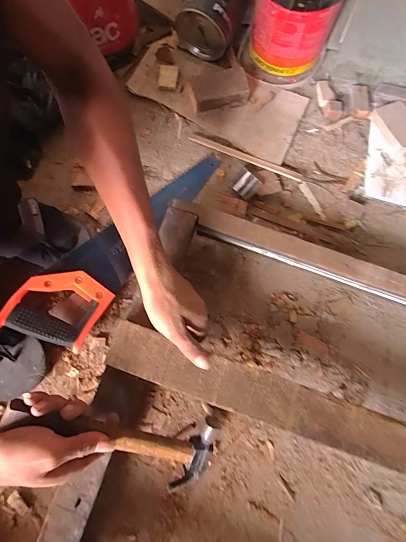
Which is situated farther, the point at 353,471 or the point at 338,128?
the point at 338,128

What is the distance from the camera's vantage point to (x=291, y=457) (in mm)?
448

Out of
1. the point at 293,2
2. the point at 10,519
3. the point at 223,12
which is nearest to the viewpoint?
the point at 10,519

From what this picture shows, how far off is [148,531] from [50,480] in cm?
19.9

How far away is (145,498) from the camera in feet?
1.408

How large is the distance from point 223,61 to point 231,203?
325mm

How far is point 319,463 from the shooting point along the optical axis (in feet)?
1.474

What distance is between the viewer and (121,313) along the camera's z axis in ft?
1.599

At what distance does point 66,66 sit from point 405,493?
0.661 metres

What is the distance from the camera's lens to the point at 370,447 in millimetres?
381

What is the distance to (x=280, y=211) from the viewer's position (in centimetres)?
54.1

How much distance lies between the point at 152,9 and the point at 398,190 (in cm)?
60.3

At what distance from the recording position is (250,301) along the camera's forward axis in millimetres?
502

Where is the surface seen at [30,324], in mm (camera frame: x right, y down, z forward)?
(-244, 75, 424)

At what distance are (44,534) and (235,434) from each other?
0.831 ft

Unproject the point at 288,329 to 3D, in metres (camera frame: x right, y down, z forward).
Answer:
(0.130, 0.089, 0.485)

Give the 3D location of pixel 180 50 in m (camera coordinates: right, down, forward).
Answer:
(-0.048, -0.470, 0.622)

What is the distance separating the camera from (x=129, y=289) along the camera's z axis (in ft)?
1.637

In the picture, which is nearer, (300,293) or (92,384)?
(92,384)

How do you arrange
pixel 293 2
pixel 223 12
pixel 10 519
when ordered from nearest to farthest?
pixel 10 519 → pixel 293 2 → pixel 223 12

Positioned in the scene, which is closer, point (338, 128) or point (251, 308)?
point (251, 308)

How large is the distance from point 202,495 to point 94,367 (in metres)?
0.229

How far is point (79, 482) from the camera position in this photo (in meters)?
0.365
